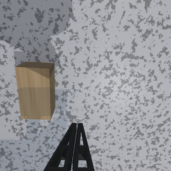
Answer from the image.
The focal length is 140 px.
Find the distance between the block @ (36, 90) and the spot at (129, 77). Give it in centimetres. 12.7
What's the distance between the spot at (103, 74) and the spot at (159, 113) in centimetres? 11.3
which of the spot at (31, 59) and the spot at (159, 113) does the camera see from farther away spot at (159, 113)
